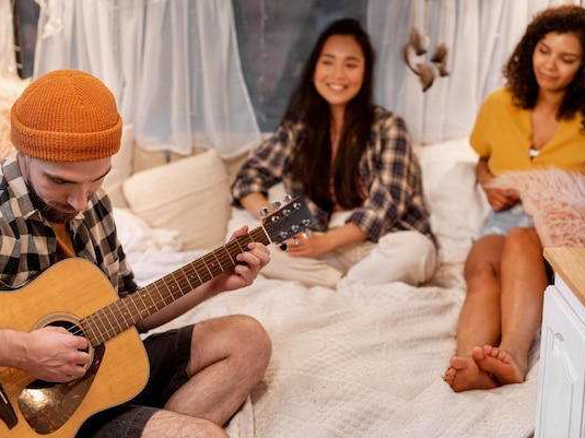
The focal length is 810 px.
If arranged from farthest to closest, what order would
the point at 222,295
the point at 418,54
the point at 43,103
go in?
1. the point at 418,54
2. the point at 222,295
3. the point at 43,103

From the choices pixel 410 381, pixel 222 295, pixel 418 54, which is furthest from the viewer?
pixel 418 54

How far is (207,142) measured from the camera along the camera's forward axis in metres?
3.28

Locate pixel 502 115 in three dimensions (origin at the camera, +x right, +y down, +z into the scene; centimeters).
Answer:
(72, -35, 277)

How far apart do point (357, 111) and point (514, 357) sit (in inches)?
45.6

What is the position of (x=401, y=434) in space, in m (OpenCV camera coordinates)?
(0.25, 0.50, 1.87)

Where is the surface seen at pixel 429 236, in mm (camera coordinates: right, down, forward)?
(493, 63, 2929)

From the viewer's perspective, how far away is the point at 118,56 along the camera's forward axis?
3107 millimetres

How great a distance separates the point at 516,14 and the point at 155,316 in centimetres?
196

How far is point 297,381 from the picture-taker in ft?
6.70

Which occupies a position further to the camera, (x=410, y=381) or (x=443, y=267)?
(x=443, y=267)

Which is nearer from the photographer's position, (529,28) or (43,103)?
(43,103)

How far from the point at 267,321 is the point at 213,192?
0.91 metres

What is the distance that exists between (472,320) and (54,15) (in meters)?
1.86

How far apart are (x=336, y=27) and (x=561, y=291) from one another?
1.63m

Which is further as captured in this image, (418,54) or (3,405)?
(418,54)

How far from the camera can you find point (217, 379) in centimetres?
183

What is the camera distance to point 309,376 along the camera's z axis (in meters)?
2.07

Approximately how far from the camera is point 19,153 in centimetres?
160

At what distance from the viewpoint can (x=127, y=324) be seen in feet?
5.46

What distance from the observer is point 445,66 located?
313 cm

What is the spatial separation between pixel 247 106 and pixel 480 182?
3.19 feet

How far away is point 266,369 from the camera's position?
2.06m
